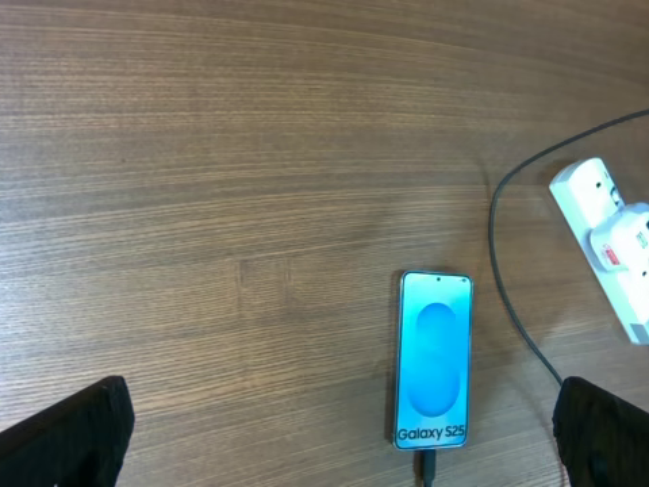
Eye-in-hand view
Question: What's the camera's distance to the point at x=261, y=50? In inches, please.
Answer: 13.6 inches

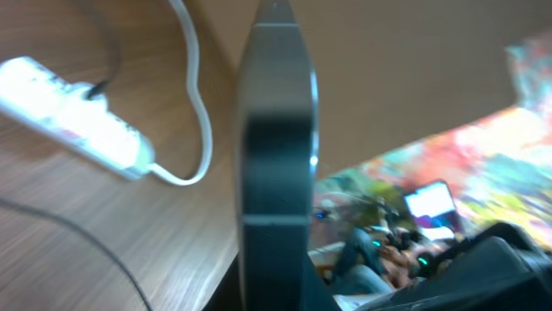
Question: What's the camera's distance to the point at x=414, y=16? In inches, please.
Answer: 29.6 inches

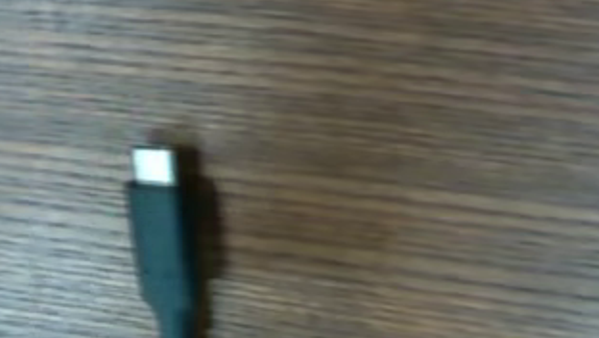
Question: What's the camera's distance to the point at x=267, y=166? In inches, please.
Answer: 4.3 inches

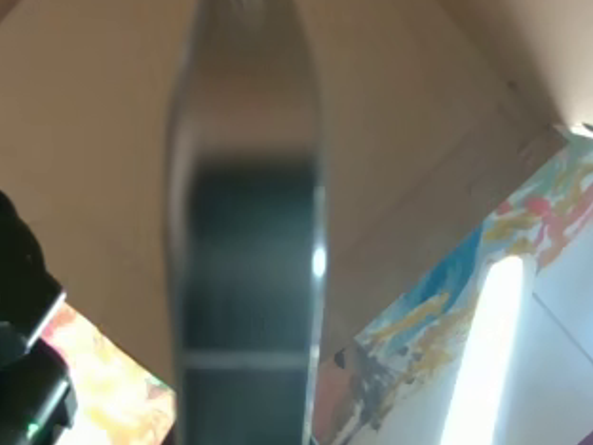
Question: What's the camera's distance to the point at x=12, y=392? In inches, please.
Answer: 12.6 inches

